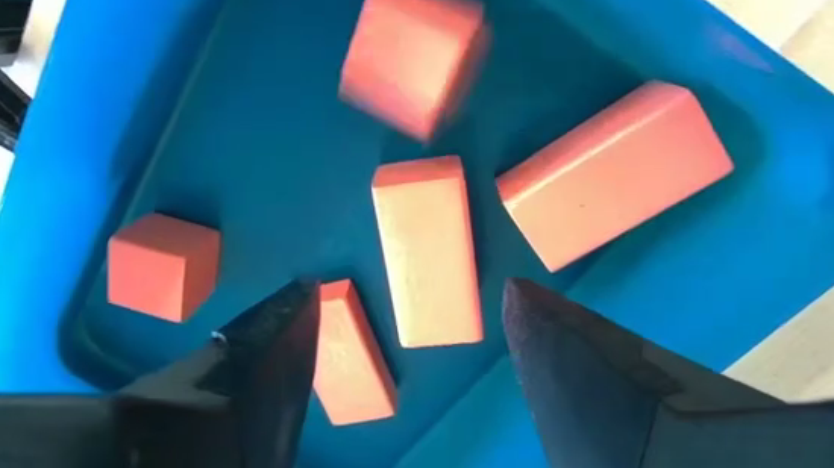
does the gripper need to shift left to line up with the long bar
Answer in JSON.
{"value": false}
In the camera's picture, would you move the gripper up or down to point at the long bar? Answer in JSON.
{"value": "up"}
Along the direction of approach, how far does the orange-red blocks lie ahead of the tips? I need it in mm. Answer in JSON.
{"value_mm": 50}
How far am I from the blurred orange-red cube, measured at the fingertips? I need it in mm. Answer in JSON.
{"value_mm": 71}
